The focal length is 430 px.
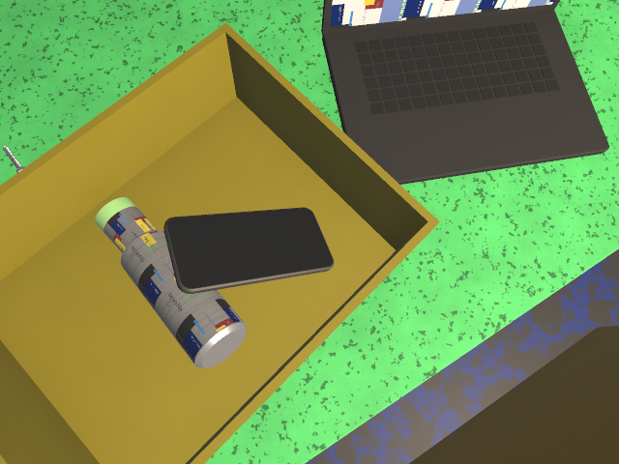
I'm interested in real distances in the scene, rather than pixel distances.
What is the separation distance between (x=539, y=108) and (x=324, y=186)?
31.0 centimetres

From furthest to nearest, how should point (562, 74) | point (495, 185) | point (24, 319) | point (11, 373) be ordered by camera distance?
point (562, 74), point (495, 185), point (24, 319), point (11, 373)

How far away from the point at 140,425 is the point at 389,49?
548 millimetres

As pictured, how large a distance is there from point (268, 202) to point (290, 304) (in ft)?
0.411

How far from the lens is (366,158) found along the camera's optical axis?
0.416m

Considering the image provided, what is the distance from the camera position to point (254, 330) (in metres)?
0.478

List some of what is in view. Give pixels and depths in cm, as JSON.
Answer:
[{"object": "can", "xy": [179, 309], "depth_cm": 35.9}, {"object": "phone", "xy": [245, 247], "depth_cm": 40.3}, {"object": "laptop", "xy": [457, 85], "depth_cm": 57.2}]

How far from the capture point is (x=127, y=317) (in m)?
0.473

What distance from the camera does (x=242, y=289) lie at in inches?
19.27

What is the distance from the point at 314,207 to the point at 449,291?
0.189 metres

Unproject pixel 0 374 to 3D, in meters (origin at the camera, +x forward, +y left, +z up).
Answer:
(0.409, 0.295, -0.136)

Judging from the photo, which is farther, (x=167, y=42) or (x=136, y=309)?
(x=167, y=42)

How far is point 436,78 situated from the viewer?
573mm

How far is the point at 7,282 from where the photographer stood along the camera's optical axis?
1.557 feet

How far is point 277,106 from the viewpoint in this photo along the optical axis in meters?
0.480

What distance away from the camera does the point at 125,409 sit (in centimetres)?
44.8

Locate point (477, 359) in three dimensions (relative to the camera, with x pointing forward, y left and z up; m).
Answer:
(1.199, -0.470, -0.356)

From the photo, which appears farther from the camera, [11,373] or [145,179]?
[145,179]
